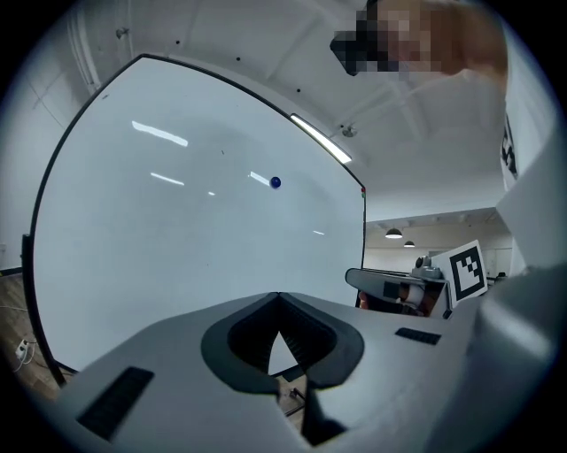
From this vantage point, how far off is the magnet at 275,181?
Somewhere near 34.7 cm.
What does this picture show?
A fisheye view from a gripper facing a large whiteboard with a round blue object on it, in a room with a white ceiling and hanging lamps.
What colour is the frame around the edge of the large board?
The frame is black.
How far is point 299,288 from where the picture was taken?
It's about 37.7 cm away.
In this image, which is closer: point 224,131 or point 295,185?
Point 224,131 is closest.
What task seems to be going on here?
Possibly handling magnets on a whiteboard
